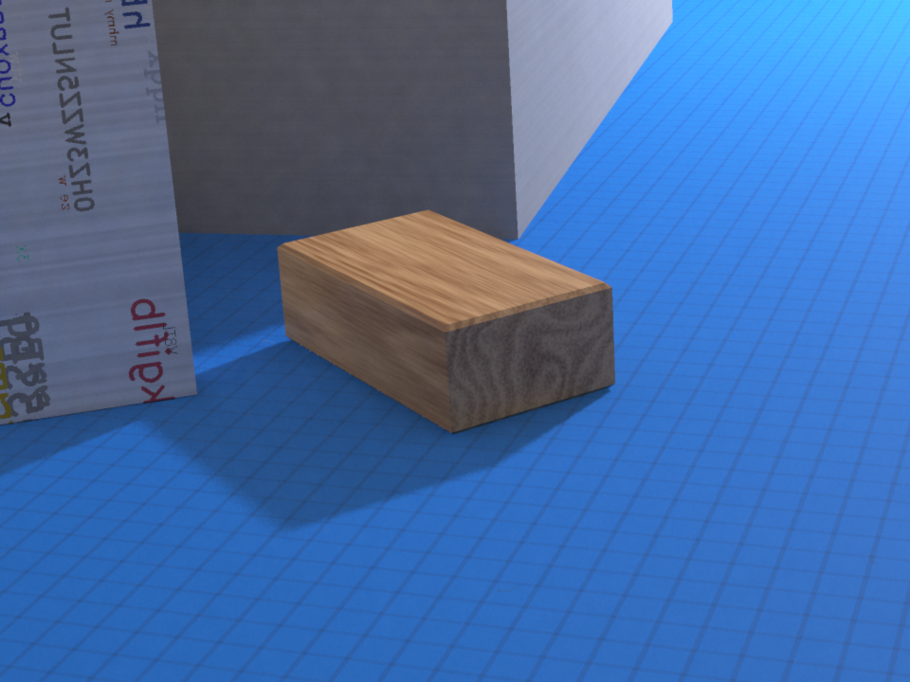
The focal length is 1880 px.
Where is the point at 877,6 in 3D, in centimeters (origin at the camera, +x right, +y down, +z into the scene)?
(23.7, -18.8, 105.6)

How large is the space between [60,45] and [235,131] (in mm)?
186

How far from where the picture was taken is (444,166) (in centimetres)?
68.5

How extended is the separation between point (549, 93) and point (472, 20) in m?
0.078

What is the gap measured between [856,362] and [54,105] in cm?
24.3

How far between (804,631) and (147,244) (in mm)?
229

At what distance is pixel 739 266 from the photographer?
2.112 ft

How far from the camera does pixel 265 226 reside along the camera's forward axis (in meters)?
0.711

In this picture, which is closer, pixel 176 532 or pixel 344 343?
pixel 176 532

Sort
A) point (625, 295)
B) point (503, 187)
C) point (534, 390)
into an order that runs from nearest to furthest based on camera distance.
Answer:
point (534, 390) < point (625, 295) < point (503, 187)

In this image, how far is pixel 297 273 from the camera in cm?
58.2

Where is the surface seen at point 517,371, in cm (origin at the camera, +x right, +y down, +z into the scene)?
(1.7, 0.9, 52.6)

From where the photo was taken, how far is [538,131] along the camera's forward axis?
0.716 m

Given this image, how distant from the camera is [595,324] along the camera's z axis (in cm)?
53.7

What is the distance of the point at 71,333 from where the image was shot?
54.4 centimetres

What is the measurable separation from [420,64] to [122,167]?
17.1cm

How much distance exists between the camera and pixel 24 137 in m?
0.522

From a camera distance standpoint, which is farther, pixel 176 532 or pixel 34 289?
pixel 34 289

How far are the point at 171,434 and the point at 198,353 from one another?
6.4cm

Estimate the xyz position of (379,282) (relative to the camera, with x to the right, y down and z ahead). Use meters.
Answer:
(-0.022, -0.017, 0.548)

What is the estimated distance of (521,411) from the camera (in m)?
0.531

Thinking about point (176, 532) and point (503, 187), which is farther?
point (503, 187)

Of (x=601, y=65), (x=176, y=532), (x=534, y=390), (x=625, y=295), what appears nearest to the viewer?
(x=176, y=532)
